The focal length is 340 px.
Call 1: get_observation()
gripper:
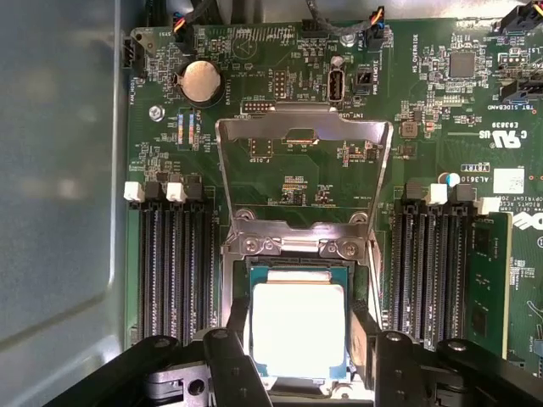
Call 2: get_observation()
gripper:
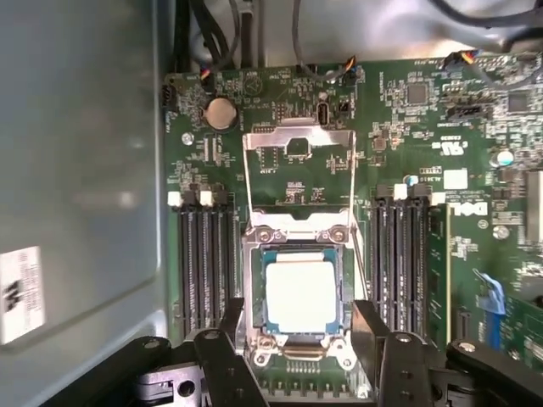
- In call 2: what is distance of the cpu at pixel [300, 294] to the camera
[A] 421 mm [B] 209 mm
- B
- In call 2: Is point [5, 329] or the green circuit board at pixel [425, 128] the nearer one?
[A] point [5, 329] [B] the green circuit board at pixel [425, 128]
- A
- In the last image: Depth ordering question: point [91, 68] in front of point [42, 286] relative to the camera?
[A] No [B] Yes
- A
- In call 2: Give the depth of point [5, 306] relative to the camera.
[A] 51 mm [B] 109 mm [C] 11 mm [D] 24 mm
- B
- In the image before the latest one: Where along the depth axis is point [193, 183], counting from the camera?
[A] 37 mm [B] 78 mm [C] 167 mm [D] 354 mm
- C
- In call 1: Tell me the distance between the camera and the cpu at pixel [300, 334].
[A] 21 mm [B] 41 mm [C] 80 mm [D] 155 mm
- D
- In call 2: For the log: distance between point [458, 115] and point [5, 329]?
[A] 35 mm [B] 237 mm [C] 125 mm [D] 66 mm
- B
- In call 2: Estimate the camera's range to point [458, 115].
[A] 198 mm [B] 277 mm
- A
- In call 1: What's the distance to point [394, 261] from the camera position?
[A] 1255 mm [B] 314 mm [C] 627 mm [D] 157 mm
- D
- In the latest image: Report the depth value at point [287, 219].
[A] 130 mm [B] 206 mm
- B
